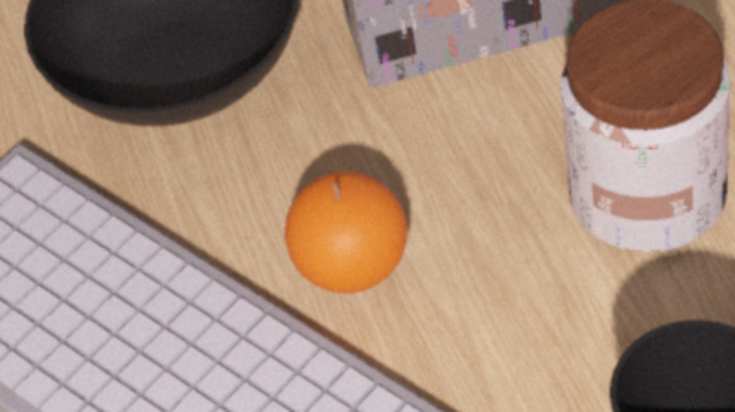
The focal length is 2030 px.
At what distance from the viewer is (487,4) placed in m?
1.143

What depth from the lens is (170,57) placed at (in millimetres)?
1201

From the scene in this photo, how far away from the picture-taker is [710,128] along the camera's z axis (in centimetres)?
100.8

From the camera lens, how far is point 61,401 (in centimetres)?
104.2

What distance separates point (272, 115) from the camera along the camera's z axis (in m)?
1.168

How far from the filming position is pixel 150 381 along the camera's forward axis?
1044mm

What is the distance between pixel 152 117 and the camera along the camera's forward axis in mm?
1121

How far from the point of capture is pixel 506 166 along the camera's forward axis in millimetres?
1123
